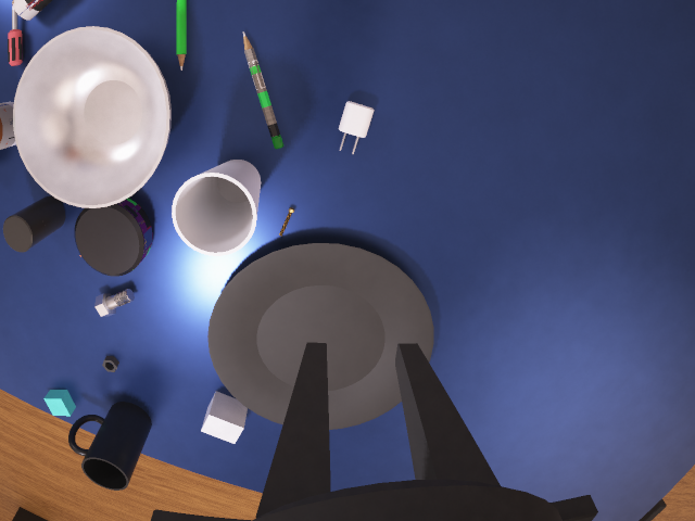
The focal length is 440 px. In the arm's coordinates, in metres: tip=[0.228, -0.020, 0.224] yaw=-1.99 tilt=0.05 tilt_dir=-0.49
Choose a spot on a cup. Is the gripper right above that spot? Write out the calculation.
Cup: pixel (218, 208)
Where the gripper would land: (330, 165)
Gap right in the image ≈ -0.108 m
Gap up in the image ≈ -0.038 m
Image right, in the arm's axes = (cos(yaw), sin(yaw)) = (cos(-1.99), sin(-1.99)) = (-0.407, -0.913)
Image up, in the arm's axes = (-sin(yaw), cos(yaw)) = (0.913, -0.407)
Move = gap right · image right + gap up · image up = -0.108 · (-0.407, -0.913) + (-0.038) · (0.913, -0.407) = (0.009, 0.114) m
New position = tip + move = (0.228, -0.020) + (0.009, 0.114) = (0.237, 0.094) m
Distance to move = √(0.009² + 0.114²) = 0.114 m
Lined up (within 0.02 m)? 0.114 ≥ 0.02, so no
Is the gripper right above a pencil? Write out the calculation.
Pencil: pixel (262, 93)
Where the gripper would land: (330, 165)
Gap right in the image ≈ -0.067 m
Gap up in the image ≈ 0.071 m
Image right, in the arm's axes = (cos(yaw), sin(yaw)) = (cos(-1.99), sin(-1.99)) = (-0.407, -0.913)
Image up, in the arm's axes = (-sin(yaw), cos(yaw)) = (0.913, -0.407)
Move = gap right · image right + gap up · image up = -0.067 · (-0.407, -0.913) + 0.071 · (0.913, -0.407) = (0.092, 0.032) m
New position = tip + move = (0.228, -0.020) + (0.092, 0.032) = (0.320, 0.012) m
Distance to move = √(0.092² + 0.032²) = 0.097 m
Lined up (within 0.02 m)? 0.097 ≥ 0.02, so no
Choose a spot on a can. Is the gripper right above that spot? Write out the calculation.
Can: pixel (113, 237)
Where the gripper would land: (330, 165)
Gap right in the image ≈ -0.224 m
Gap up in the image ≈ -0.067 m
Image right, in the arm's axes = (cos(yaw), sin(yaw)) = (cos(-1.99), sin(-1.99)) = (-0.407, -0.913)
Image up, in the arm's axes = (-sin(yaw), cos(yaw)) = (0.913, -0.407)
Move = gap right · image right + gap up · image up = -0.224 · (-0.407, -0.913) + (-0.067) · (0.913, -0.407) = (0.030, 0.232) m
New position = tip + move = (0.228, -0.020) + (0.030, 0.232) = (0.258, 0.212) m
Distance to move = √(0.030² + 0.232²) = 0.234 m
Lined up (within 0.02 m)? 0.234 ≥ 0.02, so no
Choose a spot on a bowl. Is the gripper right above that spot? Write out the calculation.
Bowl: pixel (91, 116)
Where the gripper would land: (330, 165)
Gap right in the image ≈ -0.251 m
Gap up in the image ≈ 0.057 m
Image right, in the arm's axes = (cos(yaw), sin(yaw)) = (cos(-1.99), sin(-1.99)) = (-0.407, -0.913)
Image up, in the arm's axes = (-sin(yaw), cos(yaw)) = (0.913, -0.407)
Move = gap right · image right + gap up · image up = -0.251 · (-0.407, -0.913) + 0.057 · (0.913, -0.407) = (0.154, 0.206) m
New position = tip + move = (0.228, -0.020) + (0.154, 0.206) = (0.382, 0.186) m
Distance to move = √(0.154² + 0.206²) = 0.257 m
Lined up (within 0.02 m)? 0.257 ≥ 0.02, so no
